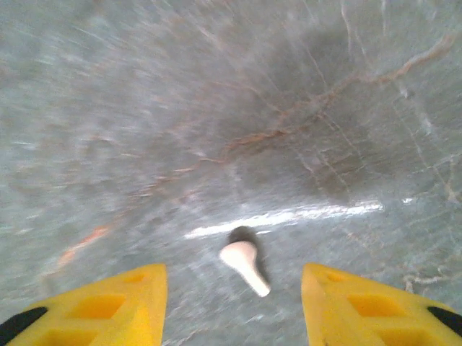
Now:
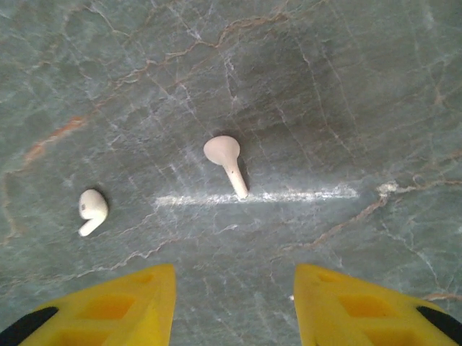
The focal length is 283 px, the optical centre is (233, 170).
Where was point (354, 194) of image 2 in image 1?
hidden
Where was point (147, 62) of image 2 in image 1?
[157, 178]
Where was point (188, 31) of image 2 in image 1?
[191, 150]
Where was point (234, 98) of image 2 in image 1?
[244, 205]
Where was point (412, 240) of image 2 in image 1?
hidden
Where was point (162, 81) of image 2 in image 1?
[173, 193]
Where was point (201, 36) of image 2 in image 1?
[204, 154]
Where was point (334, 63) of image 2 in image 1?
[337, 169]
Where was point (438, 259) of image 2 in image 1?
out of view
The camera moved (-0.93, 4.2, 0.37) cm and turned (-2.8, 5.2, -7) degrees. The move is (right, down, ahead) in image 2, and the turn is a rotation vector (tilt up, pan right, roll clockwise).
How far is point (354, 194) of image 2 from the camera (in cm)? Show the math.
In image 1: hidden, so can't triangulate
Estimated depth: about 13.2 cm
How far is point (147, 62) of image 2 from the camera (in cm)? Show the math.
In image 1: (157, 178)
Lens distortion: small
With the camera's turn undone = (157, 178) rotated by (2.8, -5.2, 7) degrees = (129, 153)
Disparity in y = 153 - 62 = 91 px
Pixels from centre = 153 - 170 = -17 px
Depth = (focal length * move down - pixels from centre * move ahead) / disparity = (283 * 4.2 - (-17) * 0.37) / 91 = (1188.6 - (-6.29)) / 91 = 1194.89 / 91 = 13.1 cm
